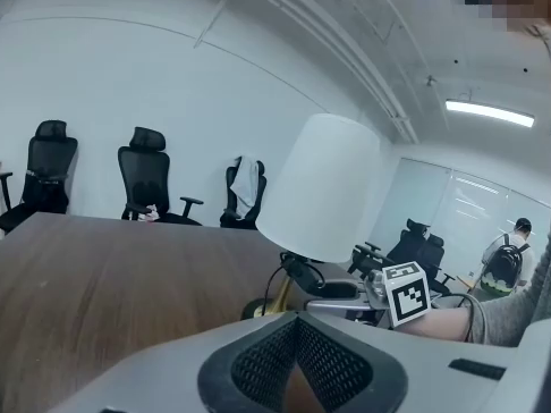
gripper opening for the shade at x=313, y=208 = 4.6 inches
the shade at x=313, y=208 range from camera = 7.5 inches
